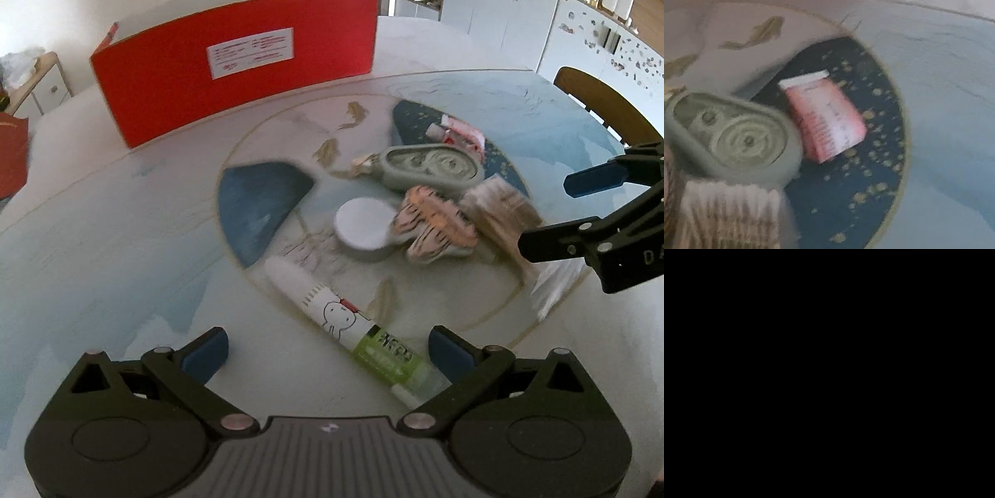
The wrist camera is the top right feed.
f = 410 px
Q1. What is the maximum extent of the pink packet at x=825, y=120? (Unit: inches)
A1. Approx. 1.8 inches.

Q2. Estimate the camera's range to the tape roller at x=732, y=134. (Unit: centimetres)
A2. Approx. 20.5 centimetres.

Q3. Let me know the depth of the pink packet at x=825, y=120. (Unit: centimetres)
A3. Approx. 19.6 centimetres.

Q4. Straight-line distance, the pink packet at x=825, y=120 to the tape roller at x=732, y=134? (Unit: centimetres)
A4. Approx. 4.7 centimetres.

